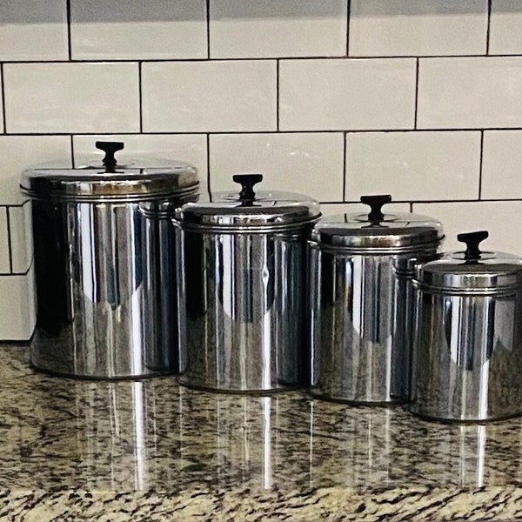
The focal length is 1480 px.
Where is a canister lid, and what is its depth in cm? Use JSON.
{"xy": [110, 178], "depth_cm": 149.1}
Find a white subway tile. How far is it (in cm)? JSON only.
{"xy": [281, 163], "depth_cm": 166.0}
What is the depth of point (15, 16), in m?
1.618
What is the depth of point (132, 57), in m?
1.630
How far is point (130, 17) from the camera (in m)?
1.619
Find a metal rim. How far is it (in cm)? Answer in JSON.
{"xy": [109, 197], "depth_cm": 149.3}
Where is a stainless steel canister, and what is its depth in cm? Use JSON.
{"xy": [106, 265], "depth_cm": 150.8}
